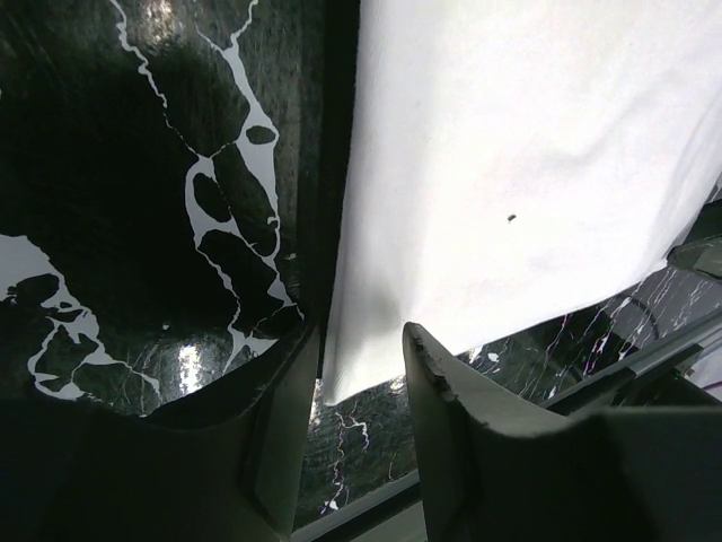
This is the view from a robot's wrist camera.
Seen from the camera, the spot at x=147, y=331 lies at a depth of 11.8 centimeters.
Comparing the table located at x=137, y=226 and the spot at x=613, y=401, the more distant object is the spot at x=613, y=401.
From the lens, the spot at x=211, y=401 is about 7.9 centimeters away.
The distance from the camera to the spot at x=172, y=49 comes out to 8.8 centimeters.
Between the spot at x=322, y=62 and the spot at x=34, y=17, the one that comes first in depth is the spot at x=34, y=17.
